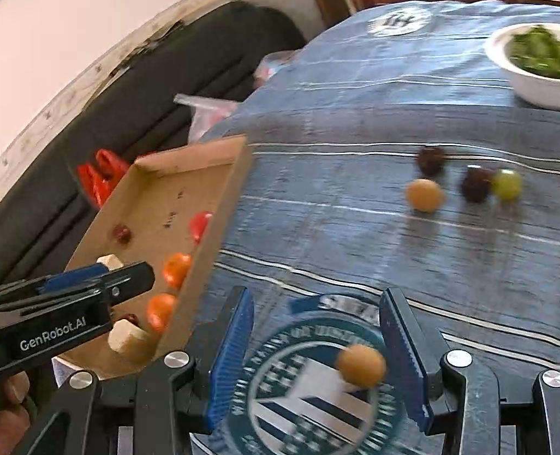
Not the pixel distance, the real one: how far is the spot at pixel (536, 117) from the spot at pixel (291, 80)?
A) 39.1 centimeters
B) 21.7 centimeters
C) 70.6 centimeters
A)
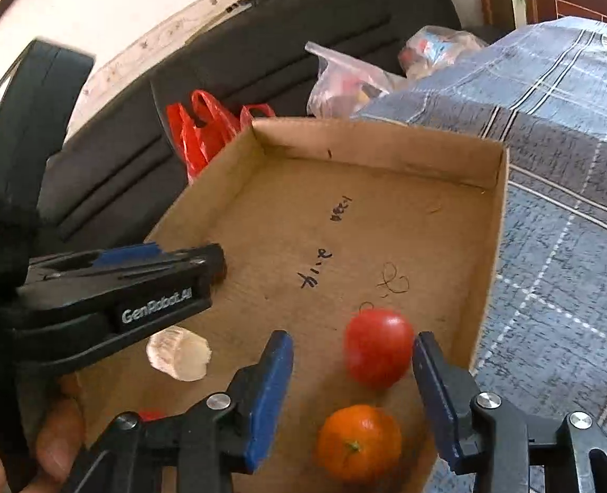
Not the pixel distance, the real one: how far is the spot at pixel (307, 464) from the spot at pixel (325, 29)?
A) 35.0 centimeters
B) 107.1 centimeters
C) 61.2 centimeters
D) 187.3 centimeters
B)
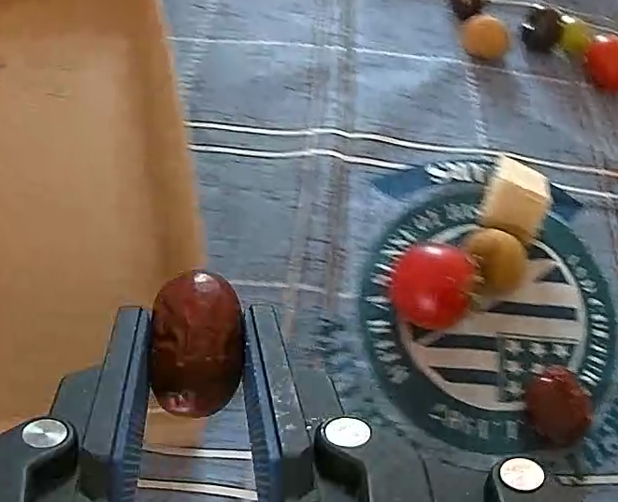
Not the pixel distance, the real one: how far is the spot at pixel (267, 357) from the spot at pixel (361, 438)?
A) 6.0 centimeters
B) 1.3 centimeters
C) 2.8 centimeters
C)
